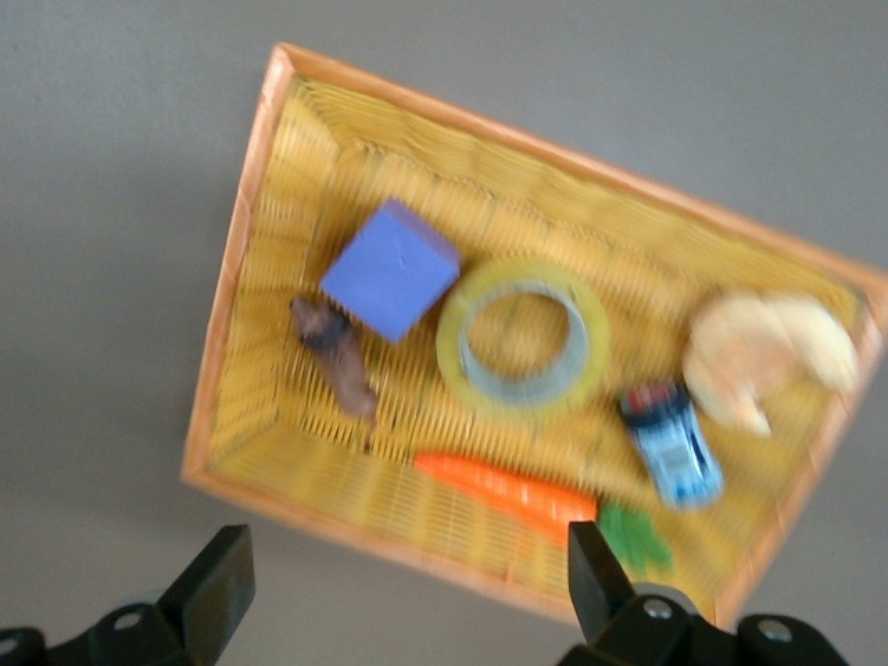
From the image, the width of the tape seen at (x=559, y=389) is estimated at 109 mm.
distance from the tape seen at (x=559, y=389) to the brown basket seen at (x=343, y=139) is roughly 216 mm
